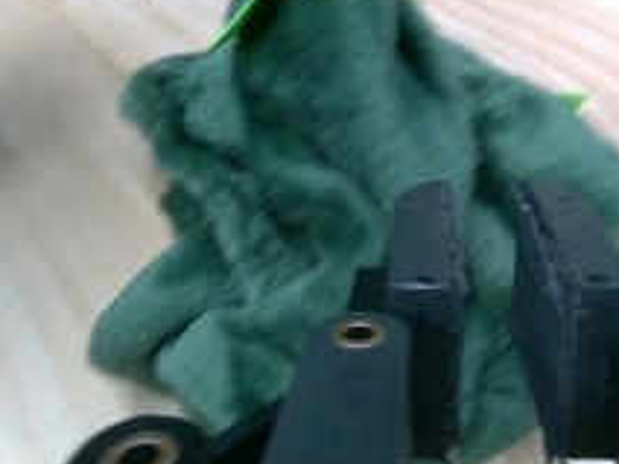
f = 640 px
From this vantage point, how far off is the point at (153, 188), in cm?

25.9 cm

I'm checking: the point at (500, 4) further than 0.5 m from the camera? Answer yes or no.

No

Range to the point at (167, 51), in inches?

12.2 in

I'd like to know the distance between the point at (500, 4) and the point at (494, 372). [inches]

7.3 in

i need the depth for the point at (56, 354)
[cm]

22.9 cm

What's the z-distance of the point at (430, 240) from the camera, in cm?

8.1 cm

